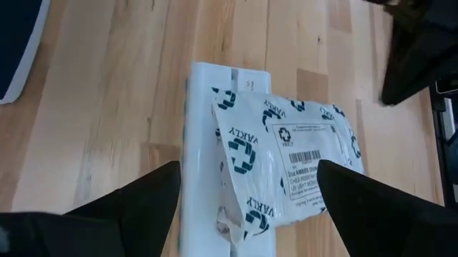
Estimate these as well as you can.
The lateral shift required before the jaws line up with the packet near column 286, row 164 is 1.3 in right.
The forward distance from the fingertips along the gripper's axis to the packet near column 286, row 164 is 2.5 in.
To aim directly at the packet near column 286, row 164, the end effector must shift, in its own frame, down.
